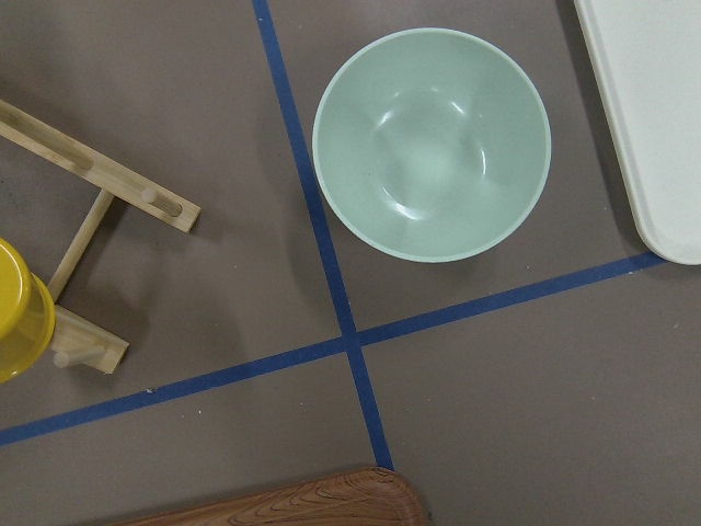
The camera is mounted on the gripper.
**I'm curious how wide the pale-green bowl is. [inches] Format: JSON**
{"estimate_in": 5.3}

**distance camera the pale-green bowl
[inches] Format: JSON**
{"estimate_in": 13.0}

**how far away is the yellow cup from the camera in this shot
[inches] Format: JSON**
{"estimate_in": 10.3}

